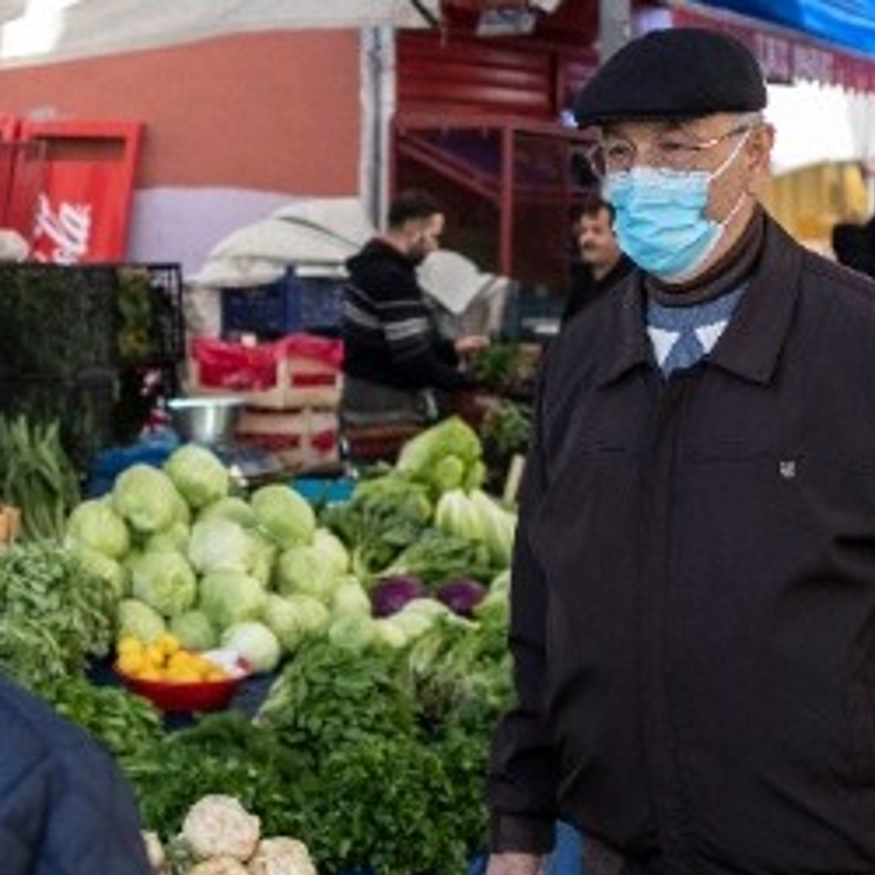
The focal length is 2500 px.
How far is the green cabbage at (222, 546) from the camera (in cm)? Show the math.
Edges: (185, 552), (269, 553)
Actual size ≈ 24.3 cm
Size in the image = sqrt((269 - 185)^2 + (553 - 552)^2) = 84 px
Distance from the camera = focal length * actual size / size in the image = 2500 * 24.3 / 84 = 723.2 cm
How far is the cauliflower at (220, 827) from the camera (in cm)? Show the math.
Edges: (179, 831), (262, 831)
Actual size ≈ 16.2 cm
Size in the image = 262 - 179 = 83 px
Distance from the camera = focal length * actual size / size in the image = 2500 * 16.2 / 83 = 488.0 cm
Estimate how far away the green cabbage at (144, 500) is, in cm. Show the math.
Edges: (127, 468), (165, 531)
Actual size ≈ 22.2 cm
Size in the image = sqrt((165 - 127)^2 + (531 - 468)^2) = 74 px
Distance from the camera = focal length * actual size / size in the image = 2500 * 22.2 / 74 = 750.0 cm
